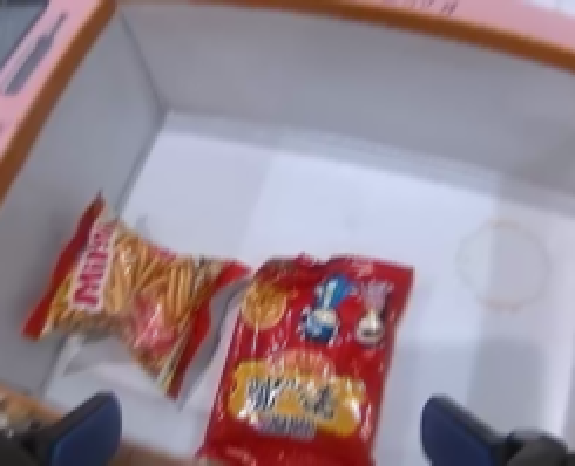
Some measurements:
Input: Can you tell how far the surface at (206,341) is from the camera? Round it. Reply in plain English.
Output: Looks like 27 cm.
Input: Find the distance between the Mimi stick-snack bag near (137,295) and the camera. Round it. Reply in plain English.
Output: 25 cm from the camera.
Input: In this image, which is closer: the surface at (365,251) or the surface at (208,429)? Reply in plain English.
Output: The surface at (208,429), it seems.
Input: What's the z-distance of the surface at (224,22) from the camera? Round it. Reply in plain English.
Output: About 27 cm from the camera.
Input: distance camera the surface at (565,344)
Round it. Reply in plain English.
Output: It's roughly 27 cm from the lens.
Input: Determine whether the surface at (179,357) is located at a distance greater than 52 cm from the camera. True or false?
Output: false
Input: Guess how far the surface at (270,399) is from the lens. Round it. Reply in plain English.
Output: Close to 25 cm.
